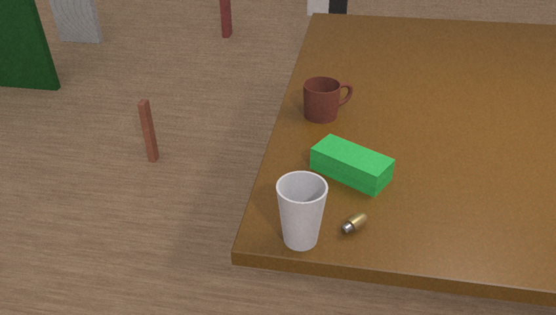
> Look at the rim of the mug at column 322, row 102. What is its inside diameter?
70 mm
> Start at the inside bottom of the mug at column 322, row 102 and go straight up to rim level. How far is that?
67 mm
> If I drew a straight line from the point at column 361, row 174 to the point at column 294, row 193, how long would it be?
139 mm
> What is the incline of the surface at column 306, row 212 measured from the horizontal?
84 degrees
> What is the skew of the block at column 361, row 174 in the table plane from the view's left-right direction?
39 degrees
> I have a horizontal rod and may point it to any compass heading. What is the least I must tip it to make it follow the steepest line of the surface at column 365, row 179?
90 degrees
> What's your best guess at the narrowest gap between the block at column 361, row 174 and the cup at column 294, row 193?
117 mm
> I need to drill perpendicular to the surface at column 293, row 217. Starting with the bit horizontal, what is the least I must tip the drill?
6 degrees
